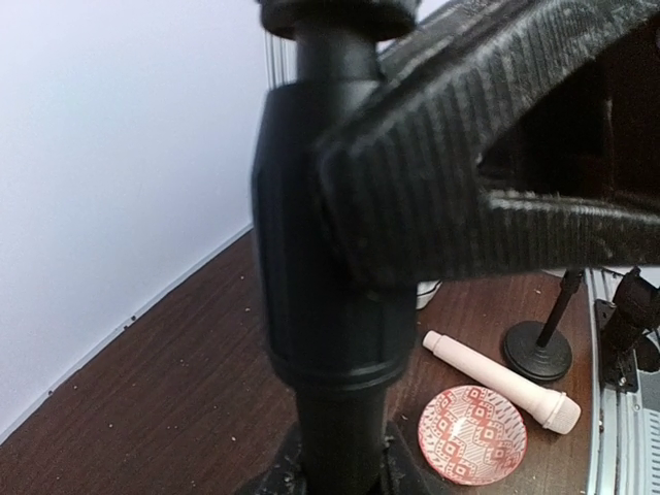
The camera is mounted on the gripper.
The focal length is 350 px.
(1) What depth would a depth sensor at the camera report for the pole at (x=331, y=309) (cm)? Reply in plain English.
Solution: 5 cm.
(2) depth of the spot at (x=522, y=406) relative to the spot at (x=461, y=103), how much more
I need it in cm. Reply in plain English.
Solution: That's about 32 cm.
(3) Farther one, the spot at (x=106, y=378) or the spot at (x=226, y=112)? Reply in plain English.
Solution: The more distant is the spot at (x=226, y=112).
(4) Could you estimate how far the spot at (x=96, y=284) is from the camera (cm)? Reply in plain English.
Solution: Maybe 47 cm.
